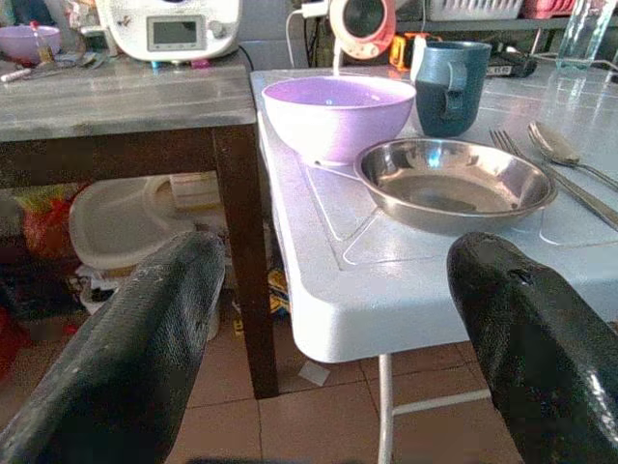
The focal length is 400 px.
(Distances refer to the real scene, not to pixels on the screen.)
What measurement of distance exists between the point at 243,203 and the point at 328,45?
60.5cm

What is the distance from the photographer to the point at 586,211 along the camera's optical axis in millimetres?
294

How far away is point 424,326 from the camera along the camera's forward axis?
8.63 inches

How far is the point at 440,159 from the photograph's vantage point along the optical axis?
344 mm

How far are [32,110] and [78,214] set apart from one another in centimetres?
60.1

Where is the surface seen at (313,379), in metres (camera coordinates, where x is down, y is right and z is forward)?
(0.368, -0.004, 0.991)

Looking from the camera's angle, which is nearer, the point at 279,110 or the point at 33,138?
the point at 279,110

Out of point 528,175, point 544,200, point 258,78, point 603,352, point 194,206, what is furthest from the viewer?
point 194,206

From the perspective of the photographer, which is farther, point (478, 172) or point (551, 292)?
point (478, 172)

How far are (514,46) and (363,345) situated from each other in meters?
0.854

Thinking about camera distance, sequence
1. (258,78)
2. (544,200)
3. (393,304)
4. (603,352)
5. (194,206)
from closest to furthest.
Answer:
(603,352) < (393,304) < (544,200) < (258,78) < (194,206)

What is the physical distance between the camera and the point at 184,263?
7.8 cm

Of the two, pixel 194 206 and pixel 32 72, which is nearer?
pixel 32 72

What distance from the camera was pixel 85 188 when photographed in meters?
1.179

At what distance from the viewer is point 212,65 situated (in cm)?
84.8

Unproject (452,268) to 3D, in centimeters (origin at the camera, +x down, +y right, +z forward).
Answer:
(0.9, 3.4, 9.7)

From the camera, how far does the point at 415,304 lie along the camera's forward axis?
0.695 feet

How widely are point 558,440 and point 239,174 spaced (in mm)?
587

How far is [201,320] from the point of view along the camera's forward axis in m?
0.084

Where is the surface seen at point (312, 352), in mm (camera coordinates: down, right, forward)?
(68, -1, 223)

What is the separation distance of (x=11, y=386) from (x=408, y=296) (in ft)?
3.829

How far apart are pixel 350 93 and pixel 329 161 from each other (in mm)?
110

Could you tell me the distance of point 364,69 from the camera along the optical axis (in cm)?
81.1
